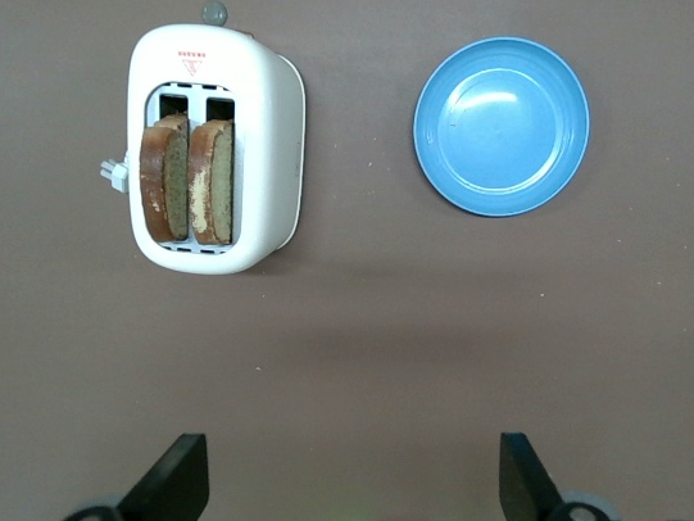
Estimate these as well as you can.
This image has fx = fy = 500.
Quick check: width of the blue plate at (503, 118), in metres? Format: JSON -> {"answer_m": 0.196}
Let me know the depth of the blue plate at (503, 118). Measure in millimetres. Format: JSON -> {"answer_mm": 576}
